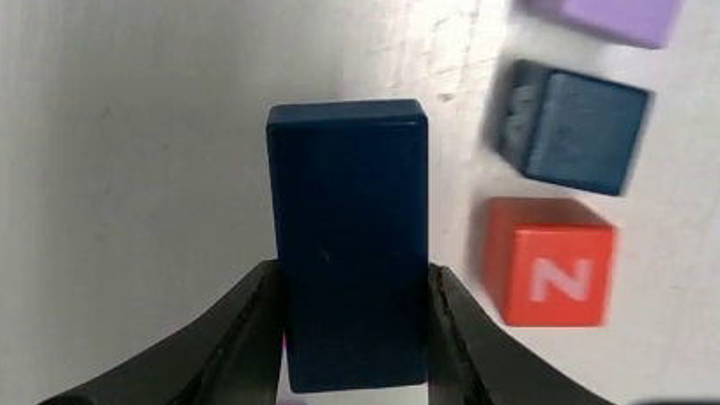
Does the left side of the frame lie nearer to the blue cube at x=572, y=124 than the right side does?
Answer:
no
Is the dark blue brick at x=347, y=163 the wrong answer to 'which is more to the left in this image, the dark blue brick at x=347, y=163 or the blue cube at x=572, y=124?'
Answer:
no
